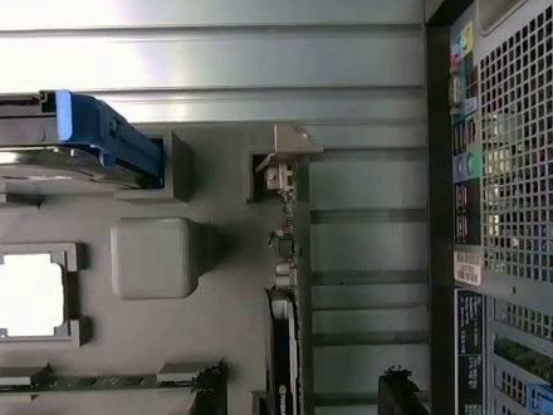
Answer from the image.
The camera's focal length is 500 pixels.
The distance between the camera and the spot at (142, 120) comes out to 32 centimeters.
The range from the camera to the gpu @ (285, 367) is 24 centimeters.
The distance from the camera to the spot at (334, 29) is 32 centimeters.
The z-distance from the camera to the spot at (166, 164) is 28 centimeters.
